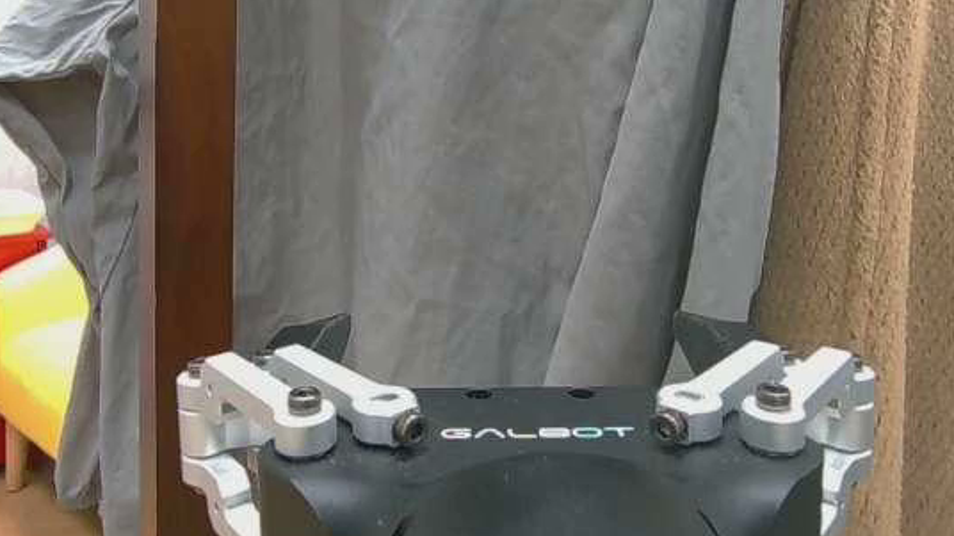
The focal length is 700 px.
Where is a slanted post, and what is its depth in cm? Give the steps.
Pixel: (193, 159)
Opposite edges: (144, 155), (234, 157)
Size in pixels = √((234 - 144)² + (157 - 155)²) = 90 px
Real size ≈ 4.0 cm
Distance from the camera = focal length · real size / size in pixels = 700 · 4.0 / 90 = 31.1 cm
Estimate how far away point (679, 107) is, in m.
0.234
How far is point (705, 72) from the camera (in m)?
0.239
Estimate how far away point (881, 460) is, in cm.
23.8
